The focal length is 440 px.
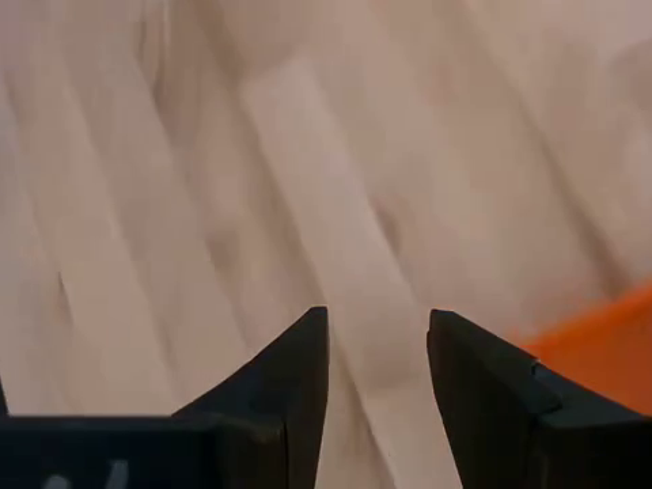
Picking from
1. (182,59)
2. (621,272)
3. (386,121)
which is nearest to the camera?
(621,272)

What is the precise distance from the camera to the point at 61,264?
10.54 inches

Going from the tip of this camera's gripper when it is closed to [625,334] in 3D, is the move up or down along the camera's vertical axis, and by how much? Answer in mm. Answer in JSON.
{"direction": "down", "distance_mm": 21}

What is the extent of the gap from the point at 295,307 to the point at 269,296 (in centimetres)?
1.6

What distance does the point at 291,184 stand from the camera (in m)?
0.24

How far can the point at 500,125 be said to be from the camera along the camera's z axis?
0.22 metres

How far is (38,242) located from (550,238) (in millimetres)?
292

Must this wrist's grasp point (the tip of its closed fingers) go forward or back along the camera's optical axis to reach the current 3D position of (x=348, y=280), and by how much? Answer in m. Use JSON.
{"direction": "forward", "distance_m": 0.120}

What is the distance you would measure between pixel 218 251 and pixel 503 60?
0.603 ft

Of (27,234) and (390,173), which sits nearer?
(390,173)

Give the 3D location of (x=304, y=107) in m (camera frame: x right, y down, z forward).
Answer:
(-0.012, -0.076, 0.248)

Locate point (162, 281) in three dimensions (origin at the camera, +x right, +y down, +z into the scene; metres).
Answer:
(-0.092, 0.021, 0.251)

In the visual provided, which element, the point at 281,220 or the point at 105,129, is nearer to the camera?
the point at 281,220

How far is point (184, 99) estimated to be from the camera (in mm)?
266

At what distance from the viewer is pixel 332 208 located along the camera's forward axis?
0.773ft

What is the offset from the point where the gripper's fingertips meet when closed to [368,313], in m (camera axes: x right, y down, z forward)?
(0.007, 0.016, 0.115)

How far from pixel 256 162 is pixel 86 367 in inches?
5.96

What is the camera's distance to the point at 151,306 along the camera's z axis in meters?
0.25

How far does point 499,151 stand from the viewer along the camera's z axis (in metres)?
0.22

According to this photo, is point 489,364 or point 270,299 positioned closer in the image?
point 489,364

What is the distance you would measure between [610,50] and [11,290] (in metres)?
0.36

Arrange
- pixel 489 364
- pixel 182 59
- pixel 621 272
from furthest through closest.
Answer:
pixel 182 59 > pixel 621 272 > pixel 489 364

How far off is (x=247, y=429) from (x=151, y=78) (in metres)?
0.28

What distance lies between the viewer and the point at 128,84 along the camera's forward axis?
0.908ft

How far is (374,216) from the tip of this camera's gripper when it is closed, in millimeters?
127

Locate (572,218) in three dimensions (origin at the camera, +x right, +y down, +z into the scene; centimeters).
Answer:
(12.0, -1.3, 20.9)

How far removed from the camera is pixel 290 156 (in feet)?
0.81
